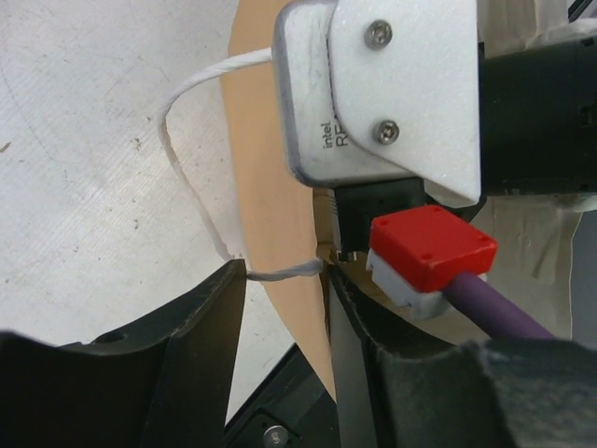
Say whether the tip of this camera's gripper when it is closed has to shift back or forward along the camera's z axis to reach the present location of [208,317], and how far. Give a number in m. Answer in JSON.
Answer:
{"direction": "back", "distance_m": 0.058}

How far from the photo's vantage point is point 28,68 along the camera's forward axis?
1.065 ft

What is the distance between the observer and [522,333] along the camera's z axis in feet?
0.225

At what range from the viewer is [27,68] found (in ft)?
1.065

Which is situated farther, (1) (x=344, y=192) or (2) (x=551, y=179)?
(2) (x=551, y=179)

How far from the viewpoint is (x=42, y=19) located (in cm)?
32.3

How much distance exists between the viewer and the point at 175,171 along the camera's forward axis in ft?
1.194

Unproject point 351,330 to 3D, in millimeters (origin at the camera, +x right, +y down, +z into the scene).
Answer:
(12, 23, 83)

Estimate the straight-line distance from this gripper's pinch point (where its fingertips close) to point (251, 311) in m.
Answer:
0.268

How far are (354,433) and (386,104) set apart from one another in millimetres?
67

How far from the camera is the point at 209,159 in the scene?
1.226 ft

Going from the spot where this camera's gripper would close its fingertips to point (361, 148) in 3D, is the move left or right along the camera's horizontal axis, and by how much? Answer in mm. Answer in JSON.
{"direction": "right", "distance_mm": 19}

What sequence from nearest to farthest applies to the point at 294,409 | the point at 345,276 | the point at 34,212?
the point at 345,276 → the point at 34,212 → the point at 294,409

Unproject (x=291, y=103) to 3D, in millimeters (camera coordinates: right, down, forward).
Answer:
(-1, -27, 80)

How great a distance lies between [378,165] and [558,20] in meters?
0.154

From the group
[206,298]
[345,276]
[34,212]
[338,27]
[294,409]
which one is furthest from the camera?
[294,409]

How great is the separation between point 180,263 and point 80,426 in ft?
1.137

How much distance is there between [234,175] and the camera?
0.374 meters

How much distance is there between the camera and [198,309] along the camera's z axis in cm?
9.4

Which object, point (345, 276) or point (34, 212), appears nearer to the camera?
point (345, 276)

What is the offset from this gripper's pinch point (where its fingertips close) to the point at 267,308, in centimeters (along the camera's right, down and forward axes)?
(-2.7, 7.2, 25.7)

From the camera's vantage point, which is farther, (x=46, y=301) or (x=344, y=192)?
(x=46, y=301)

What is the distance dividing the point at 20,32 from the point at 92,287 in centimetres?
23.8

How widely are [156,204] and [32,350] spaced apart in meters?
0.350

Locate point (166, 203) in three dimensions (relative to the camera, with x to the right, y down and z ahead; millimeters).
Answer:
(-131, -24, 368)

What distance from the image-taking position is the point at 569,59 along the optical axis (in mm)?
122
